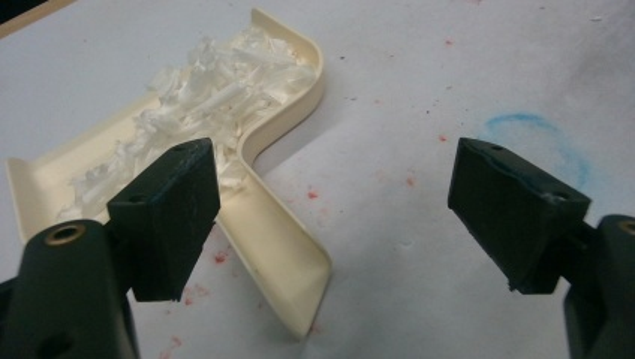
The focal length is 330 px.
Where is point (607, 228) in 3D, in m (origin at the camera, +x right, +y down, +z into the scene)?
(0.058, 0.010, 0.064)

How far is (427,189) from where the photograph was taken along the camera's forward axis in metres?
0.147

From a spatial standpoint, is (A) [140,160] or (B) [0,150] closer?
(A) [140,160]

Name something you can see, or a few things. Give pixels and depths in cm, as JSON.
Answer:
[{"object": "cream dustpan", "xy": [271, 231], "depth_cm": 14.9}]

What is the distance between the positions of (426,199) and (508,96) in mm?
74

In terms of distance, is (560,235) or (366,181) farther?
(366,181)

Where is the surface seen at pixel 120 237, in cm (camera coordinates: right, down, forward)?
(-4.3, 1.2, 7.0)

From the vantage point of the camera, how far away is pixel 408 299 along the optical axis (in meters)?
0.124

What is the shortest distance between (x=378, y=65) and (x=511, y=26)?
0.269 ft

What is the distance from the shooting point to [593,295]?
0.061 meters

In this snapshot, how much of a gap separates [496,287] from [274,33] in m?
0.184

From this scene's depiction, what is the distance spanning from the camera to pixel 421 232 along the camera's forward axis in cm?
13.7

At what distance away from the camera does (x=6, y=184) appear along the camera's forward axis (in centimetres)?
19.9

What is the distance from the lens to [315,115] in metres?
0.182

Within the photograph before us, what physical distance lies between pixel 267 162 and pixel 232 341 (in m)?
0.086

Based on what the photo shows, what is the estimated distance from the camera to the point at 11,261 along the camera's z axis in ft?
0.554

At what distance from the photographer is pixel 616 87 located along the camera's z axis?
0.156m

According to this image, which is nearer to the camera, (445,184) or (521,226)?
(521,226)
